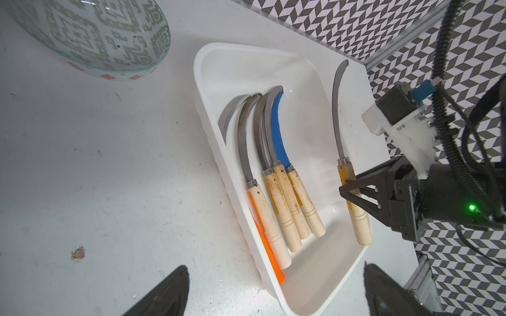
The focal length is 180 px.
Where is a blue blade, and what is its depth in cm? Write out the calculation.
Position in the image: (275, 122)
Endpoints: (275, 97), (283, 165)
Span in the image = √((283 − 275)² + (165 − 97)²) = 68 px
True span ≈ 13.2 cm
Depth = focal length × true span / span in the image = 180 × 13.2 / 68 = 34.9 cm
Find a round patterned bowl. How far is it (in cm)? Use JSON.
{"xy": [111, 36], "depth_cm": 21.0}
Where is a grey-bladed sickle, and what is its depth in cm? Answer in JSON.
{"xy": [232, 105], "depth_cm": 30.7}
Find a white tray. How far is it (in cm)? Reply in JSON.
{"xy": [234, 70], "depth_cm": 28.9}
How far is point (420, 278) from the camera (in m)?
0.57
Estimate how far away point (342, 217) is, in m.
0.39
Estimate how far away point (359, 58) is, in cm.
68.5
